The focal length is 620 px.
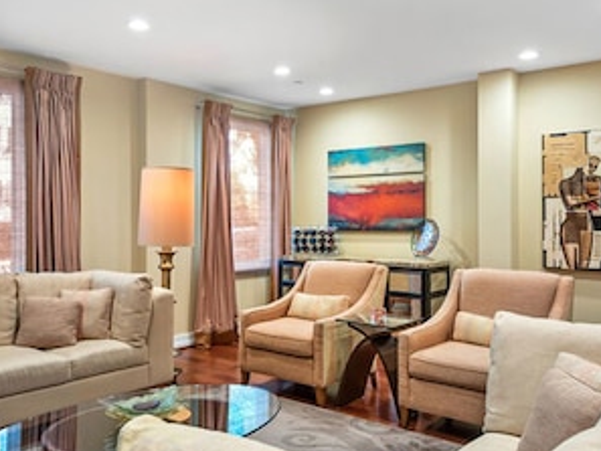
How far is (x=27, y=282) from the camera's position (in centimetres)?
397

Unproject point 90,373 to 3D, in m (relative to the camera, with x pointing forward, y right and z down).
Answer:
(3.59, -1.25, 0.87)

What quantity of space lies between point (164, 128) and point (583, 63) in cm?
349

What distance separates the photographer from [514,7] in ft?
12.0

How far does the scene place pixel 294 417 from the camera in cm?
374

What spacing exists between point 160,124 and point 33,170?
4.20ft

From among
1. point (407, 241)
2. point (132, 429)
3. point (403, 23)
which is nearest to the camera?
point (132, 429)

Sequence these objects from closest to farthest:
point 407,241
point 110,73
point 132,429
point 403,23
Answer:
point 132,429 → point 403,23 → point 110,73 → point 407,241

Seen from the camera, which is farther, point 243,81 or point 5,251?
point 243,81

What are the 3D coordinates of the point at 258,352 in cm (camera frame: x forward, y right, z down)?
(427, -30, 89)

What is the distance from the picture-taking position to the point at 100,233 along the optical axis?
198 inches

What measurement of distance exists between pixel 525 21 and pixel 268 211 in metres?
3.35

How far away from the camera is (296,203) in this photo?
684 cm

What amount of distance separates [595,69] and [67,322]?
14.2 feet

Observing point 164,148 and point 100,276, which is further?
point 164,148

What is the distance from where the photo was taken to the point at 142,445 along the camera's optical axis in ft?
3.69

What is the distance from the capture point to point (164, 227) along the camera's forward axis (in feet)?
13.7

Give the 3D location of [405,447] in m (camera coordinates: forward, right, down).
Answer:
(3.27, 0.55, 1.18)

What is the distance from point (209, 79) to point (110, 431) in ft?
12.1

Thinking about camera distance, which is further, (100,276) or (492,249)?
(492,249)

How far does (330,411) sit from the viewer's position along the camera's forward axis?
388cm

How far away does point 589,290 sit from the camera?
16.2 feet

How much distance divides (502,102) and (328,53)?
160cm
